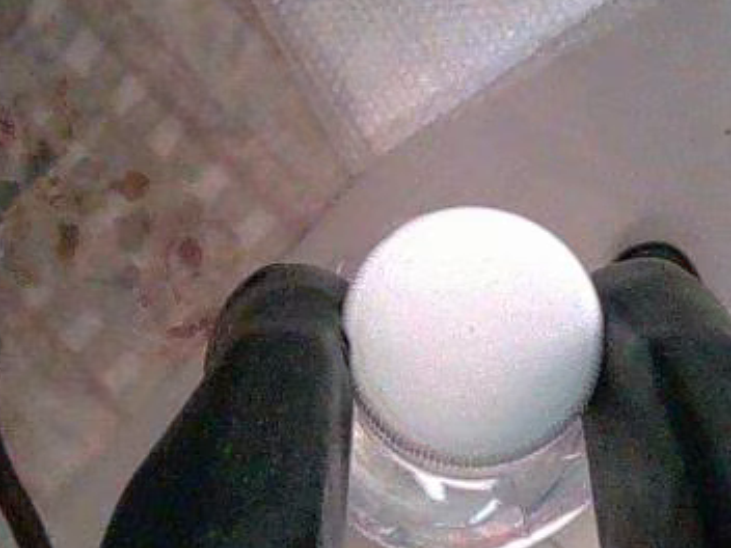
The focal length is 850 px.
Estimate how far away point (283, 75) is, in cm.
65.6
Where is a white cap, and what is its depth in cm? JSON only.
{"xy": [470, 308], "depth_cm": 8.8}
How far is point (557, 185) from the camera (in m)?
0.626
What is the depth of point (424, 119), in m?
0.636
